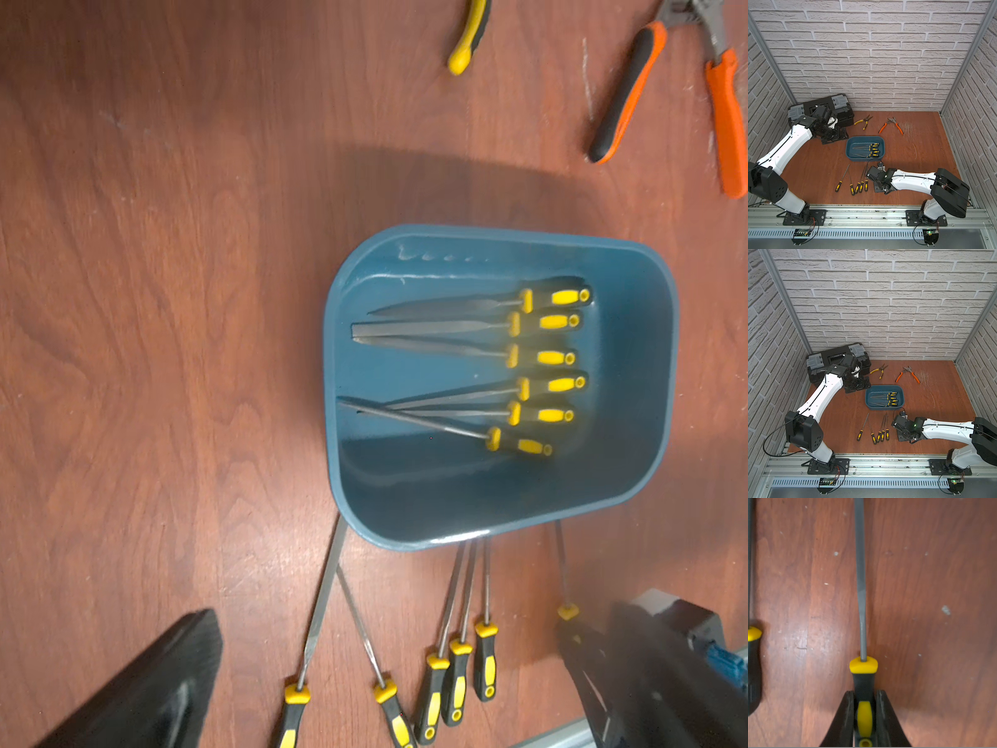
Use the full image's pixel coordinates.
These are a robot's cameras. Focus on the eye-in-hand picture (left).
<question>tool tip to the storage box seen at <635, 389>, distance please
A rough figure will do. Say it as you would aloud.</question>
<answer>Eleven inches.</answer>
